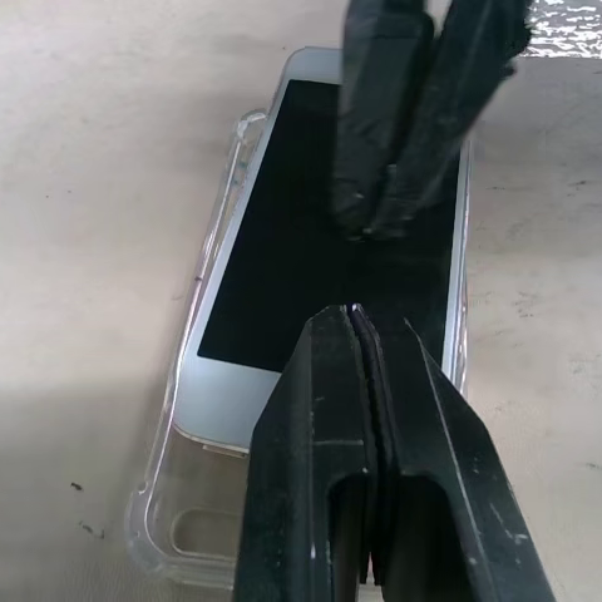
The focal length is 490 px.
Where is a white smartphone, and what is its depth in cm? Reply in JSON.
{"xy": [284, 266], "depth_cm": 11.4}
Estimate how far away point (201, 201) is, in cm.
13.0
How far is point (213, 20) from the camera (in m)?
0.182
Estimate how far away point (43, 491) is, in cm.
9.0
